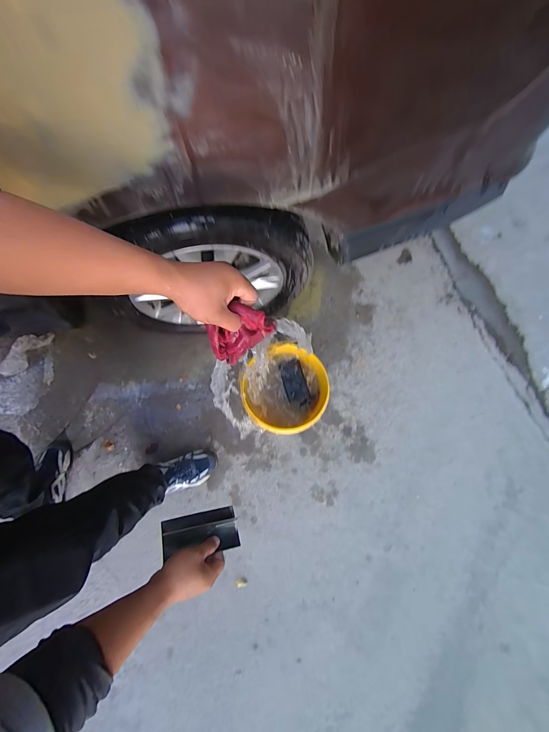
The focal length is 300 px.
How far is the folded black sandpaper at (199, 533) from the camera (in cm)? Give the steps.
Edges: (161, 543), (237, 528)
Actual size ≈ 14.6 cm
Size in pixels = √((237 − 161)² + (543 − 528)²) = 77 px
Depth = focal length × actual size / size in pixels = 300 × 14.6 / 77 = 56.9 cm
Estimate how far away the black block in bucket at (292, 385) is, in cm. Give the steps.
Edges: (288, 360), (301, 406)
Actual size ≈ 15.2 cm
Size in pixels = √((301 − 288)² + (406 − 360)²) = 48 px
Depth = focal length × actual size / size in pixels = 300 × 15.2 / 48 = 95.0 cm
